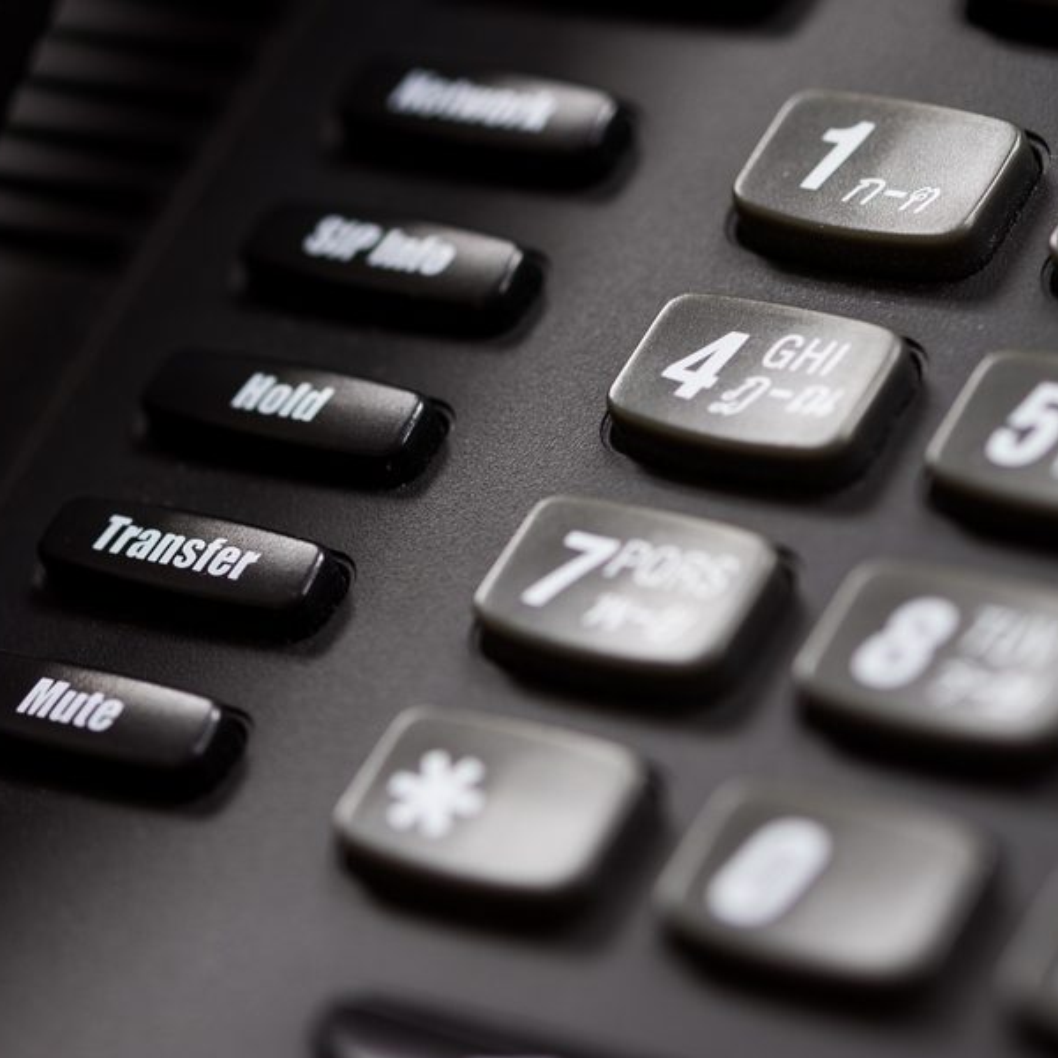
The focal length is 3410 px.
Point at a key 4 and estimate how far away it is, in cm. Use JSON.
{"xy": [759, 390], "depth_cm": 14.9}
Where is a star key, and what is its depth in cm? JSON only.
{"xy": [487, 806], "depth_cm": 14.1}
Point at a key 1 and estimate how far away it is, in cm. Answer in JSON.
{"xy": [884, 186], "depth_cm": 15.4}
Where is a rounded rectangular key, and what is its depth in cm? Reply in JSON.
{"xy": [956, 656], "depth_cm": 13.8}
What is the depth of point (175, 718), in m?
0.150
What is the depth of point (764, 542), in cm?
14.4
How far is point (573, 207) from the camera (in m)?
0.164
